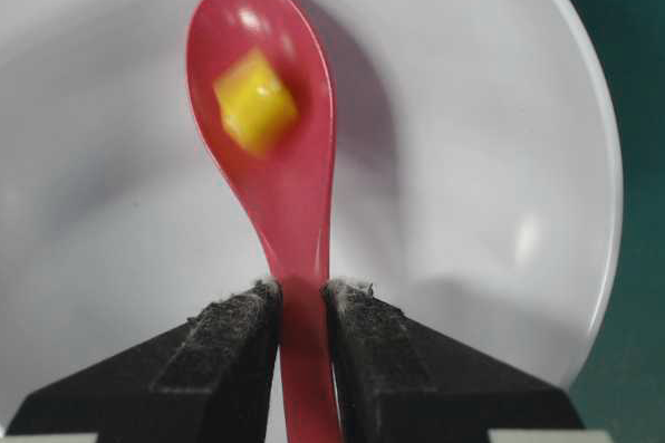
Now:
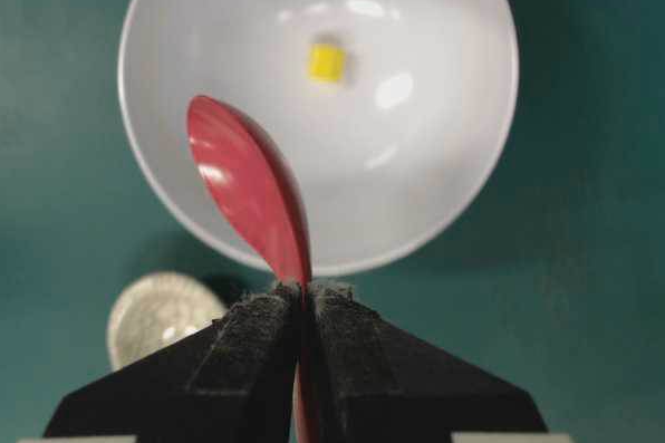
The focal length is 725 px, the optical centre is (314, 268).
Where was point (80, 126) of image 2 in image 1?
out of view
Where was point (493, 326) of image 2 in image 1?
out of view
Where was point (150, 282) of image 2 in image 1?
out of view
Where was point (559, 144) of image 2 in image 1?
[652, 328]
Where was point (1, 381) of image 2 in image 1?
out of view
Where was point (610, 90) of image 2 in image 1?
out of view
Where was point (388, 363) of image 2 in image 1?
on the gripper
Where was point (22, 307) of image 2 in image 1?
out of view
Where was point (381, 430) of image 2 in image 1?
on the gripper
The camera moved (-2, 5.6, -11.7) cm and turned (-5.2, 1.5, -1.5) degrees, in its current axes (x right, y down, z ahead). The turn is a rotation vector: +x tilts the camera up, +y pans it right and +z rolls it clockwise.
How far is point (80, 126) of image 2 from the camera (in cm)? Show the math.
Match in image 1: out of view, so can't triangulate
Depth by eye ≈ 35.1 cm
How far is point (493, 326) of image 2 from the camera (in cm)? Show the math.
Match in image 1: out of view, so can't triangulate
Depth by eye ≈ 34.6 cm
